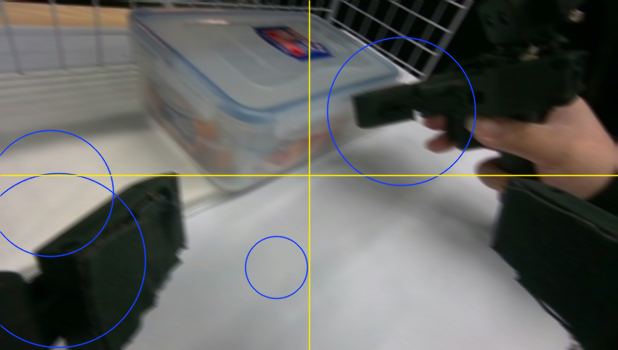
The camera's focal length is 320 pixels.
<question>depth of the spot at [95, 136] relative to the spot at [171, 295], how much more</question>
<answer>39 mm.</answer>
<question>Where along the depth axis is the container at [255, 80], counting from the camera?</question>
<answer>196 mm.</answer>
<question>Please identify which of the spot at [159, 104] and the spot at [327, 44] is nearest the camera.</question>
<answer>The spot at [159, 104].</answer>
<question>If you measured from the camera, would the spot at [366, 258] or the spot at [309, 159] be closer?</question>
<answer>The spot at [366, 258].</answer>
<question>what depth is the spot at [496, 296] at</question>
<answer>241 mm.</answer>
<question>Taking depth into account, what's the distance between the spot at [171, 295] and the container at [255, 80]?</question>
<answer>131 mm.</answer>
